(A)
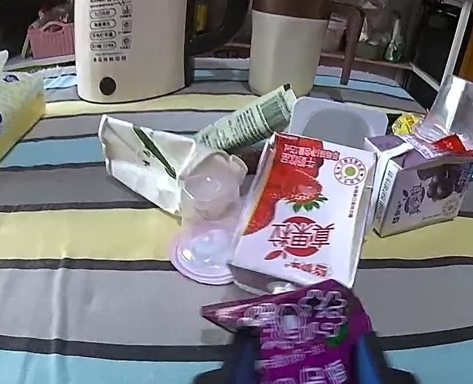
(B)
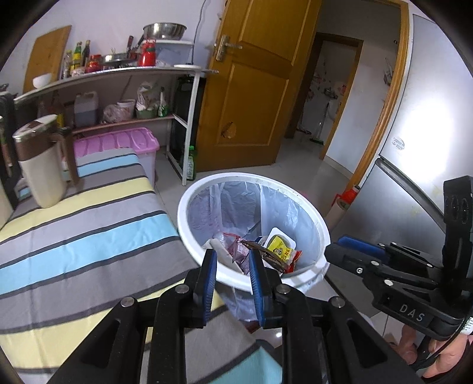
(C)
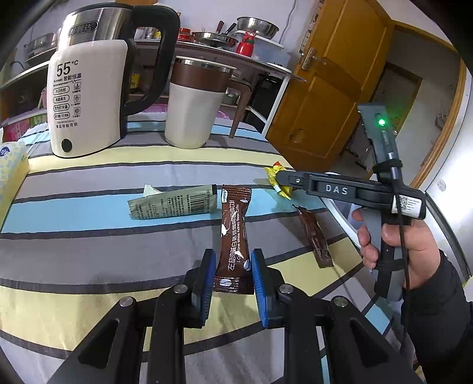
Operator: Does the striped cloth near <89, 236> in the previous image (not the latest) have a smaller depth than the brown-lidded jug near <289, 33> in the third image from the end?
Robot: Yes.
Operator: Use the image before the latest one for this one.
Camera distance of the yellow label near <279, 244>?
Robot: 31.2 cm.
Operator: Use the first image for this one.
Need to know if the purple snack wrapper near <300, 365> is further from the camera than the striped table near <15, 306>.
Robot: No.
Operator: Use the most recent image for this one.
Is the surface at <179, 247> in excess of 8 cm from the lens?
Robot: Yes.
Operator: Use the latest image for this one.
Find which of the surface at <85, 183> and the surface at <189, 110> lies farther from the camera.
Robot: The surface at <189, 110>.
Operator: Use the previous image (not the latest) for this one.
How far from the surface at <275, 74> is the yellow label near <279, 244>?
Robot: 128.9 cm.
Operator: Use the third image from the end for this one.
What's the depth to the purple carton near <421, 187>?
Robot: 19.4 cm.
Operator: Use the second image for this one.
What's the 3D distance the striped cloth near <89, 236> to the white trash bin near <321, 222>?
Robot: 35.8 cm.
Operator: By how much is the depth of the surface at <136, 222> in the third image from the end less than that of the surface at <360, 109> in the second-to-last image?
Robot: 142.8 cm.
